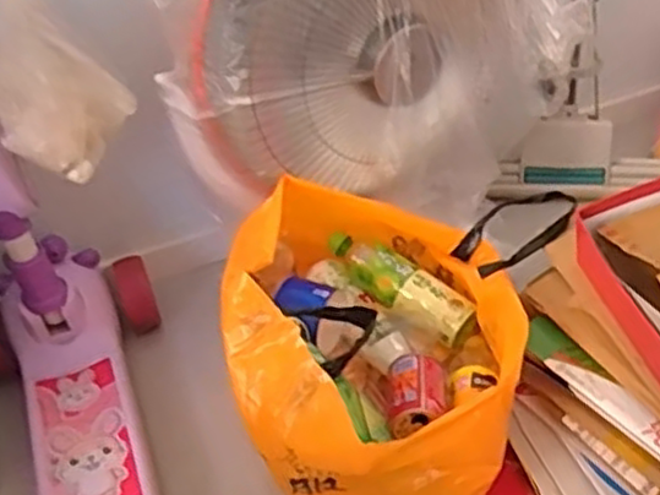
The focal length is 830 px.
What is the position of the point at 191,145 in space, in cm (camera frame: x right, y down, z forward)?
(-15.3, -11.6, 98.7)

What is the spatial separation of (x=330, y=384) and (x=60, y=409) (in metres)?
0.394

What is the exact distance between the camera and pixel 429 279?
3.221 feet

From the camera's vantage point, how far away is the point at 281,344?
84.2 cm

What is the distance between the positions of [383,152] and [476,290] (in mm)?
205

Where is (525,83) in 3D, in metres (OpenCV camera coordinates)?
(0.265, -0.220, 1.100)

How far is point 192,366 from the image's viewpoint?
1.277 metres

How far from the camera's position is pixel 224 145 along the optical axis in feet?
3.177

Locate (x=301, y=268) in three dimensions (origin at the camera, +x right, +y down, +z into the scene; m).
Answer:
(-0.031, 0.027, 1.037)

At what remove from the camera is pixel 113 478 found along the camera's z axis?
0.936 m

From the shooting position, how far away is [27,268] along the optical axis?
102.4cm

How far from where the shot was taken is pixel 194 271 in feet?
4.164

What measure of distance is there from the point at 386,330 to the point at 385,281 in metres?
0.058

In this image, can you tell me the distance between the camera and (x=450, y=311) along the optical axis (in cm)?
95.2

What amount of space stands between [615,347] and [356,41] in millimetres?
434

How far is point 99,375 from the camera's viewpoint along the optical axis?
1.051 metres

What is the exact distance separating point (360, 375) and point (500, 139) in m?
0.434

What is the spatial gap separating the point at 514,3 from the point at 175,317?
66.3cm
